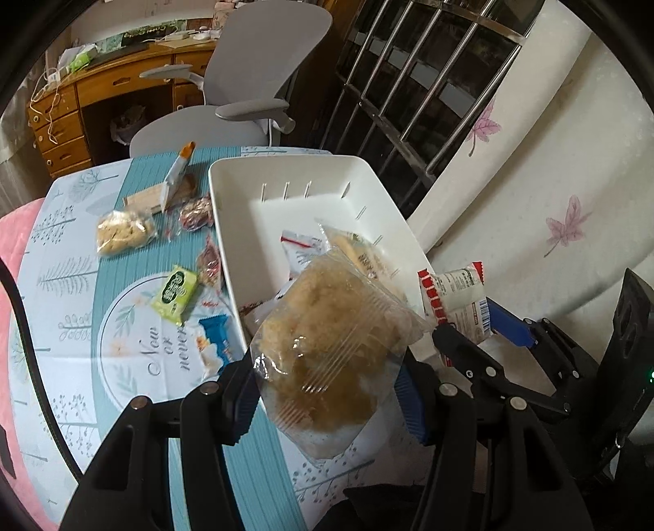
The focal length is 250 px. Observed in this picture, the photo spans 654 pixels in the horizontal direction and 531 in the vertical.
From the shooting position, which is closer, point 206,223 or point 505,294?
point 505,294

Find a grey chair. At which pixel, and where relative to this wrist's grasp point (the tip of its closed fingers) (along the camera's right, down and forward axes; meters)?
(245, 82), offset (-0.271, -0.698, 0.502)

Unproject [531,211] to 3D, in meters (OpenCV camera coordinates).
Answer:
(0.226, -0.072, 0.201)

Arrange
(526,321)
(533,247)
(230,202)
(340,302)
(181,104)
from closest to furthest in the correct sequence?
(340,302), (526,321), (533,247), (230,202), (181,104)

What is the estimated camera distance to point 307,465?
0.760ft

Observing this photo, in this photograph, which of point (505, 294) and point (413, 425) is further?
point (505, 294)

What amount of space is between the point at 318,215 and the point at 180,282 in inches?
9.45

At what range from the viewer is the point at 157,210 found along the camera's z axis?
1.031ft

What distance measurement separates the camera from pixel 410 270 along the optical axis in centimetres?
33.8

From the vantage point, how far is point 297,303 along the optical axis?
0.097 m

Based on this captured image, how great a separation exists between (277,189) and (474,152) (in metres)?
0.289

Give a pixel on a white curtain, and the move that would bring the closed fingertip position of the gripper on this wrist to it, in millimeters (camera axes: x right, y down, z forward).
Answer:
(531, 184), offset (227, -138, 62)

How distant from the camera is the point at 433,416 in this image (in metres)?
0.064

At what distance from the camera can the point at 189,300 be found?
28.1 cm

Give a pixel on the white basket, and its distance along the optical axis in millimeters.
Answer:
[286,176], 362 millimeters

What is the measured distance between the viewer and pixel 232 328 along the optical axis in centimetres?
28.0

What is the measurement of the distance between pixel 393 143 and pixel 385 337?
23.21 inches

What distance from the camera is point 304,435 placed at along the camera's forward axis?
9.1 cm

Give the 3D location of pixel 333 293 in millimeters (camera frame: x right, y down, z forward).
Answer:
(3, 6, 98)

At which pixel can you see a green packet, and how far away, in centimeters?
(175, 292), 26.4 centimeters

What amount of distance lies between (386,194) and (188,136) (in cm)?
74.5
